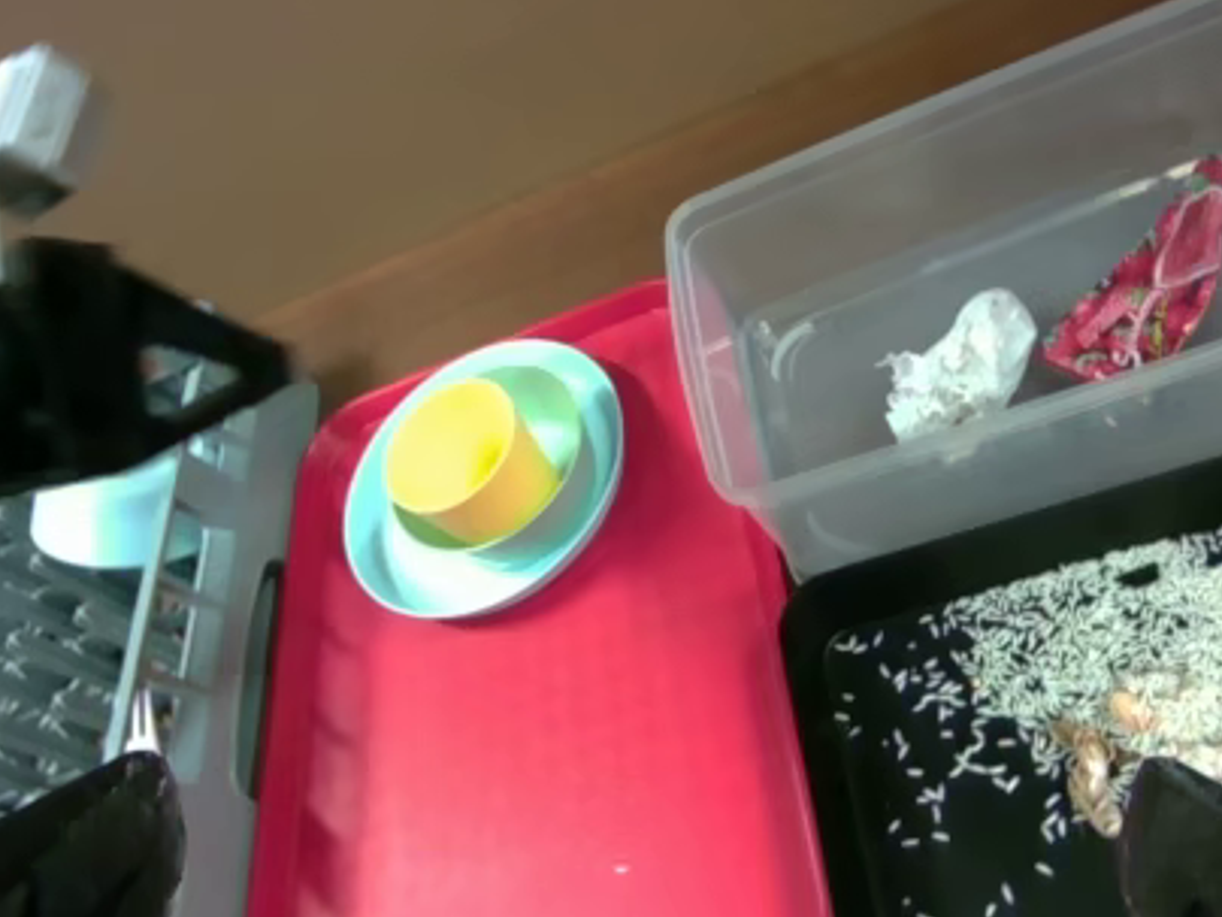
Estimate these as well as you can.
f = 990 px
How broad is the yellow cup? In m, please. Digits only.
0.07
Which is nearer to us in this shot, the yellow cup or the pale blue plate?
yellow cup
